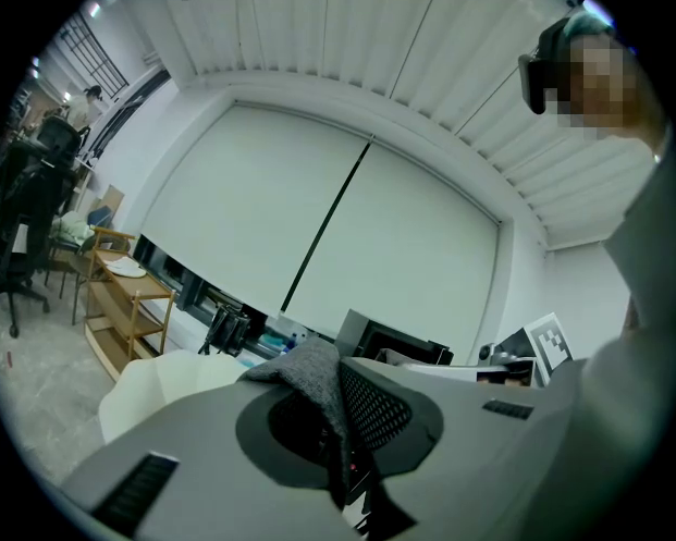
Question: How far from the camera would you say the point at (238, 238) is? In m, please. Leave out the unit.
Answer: 1.112

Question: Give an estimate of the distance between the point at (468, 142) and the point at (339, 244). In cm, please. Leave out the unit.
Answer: 168.3

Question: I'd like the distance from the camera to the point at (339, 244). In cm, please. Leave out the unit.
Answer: 119.1

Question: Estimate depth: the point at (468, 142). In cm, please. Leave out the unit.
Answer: 112.0

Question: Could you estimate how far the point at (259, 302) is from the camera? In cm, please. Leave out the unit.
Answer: 107.8

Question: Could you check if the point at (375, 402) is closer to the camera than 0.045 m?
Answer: no

